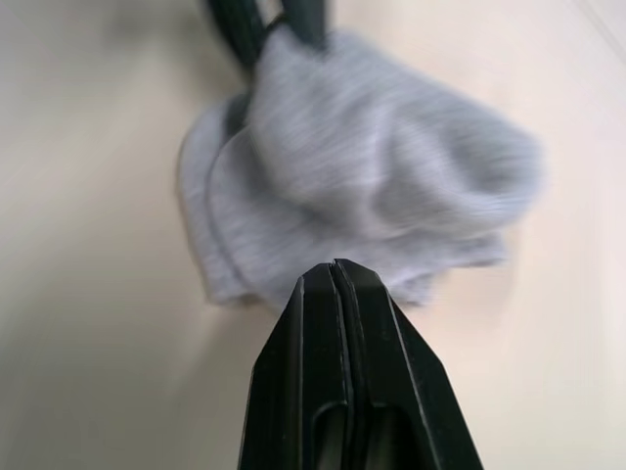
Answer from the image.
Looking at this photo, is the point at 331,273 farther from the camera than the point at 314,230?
No.
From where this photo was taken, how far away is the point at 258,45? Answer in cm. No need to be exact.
Roughly 12 cm from the viewpoint.
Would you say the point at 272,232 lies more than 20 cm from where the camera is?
No.
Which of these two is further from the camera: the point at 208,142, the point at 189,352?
The point at 208,142, I'd say.
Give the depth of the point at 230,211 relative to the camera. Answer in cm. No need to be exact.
Roughly 11 cm from the viewpoint.
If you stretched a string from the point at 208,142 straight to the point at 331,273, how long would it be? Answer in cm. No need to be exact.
6 cm or so.
